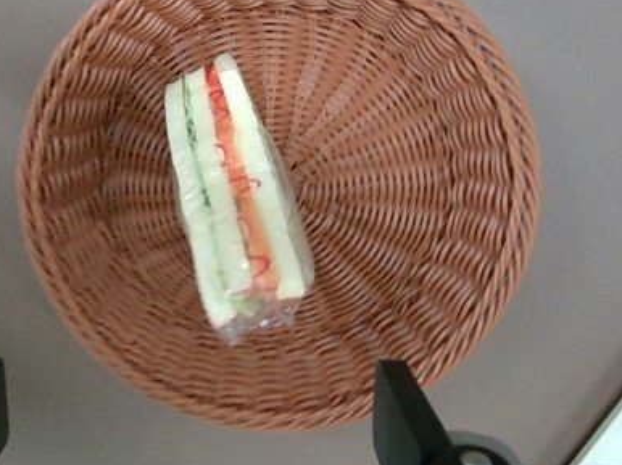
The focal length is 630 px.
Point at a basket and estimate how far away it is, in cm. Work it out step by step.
Location: (431, 95)
Opposite edges: (51, 298), (507, 60)
Size in pixels = √((507 - 51)² + (298 - 60)²) = 514 px
Actual size ≈ 29.0 cm
Depth = focal length × actual size / size in pixels = 630 × 29.0 / 514 = 35.5 cm
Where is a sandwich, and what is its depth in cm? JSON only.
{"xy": [236, 206], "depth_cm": 30.7}
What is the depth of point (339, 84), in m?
0.37
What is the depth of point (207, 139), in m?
0.33
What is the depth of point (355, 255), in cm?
39.9
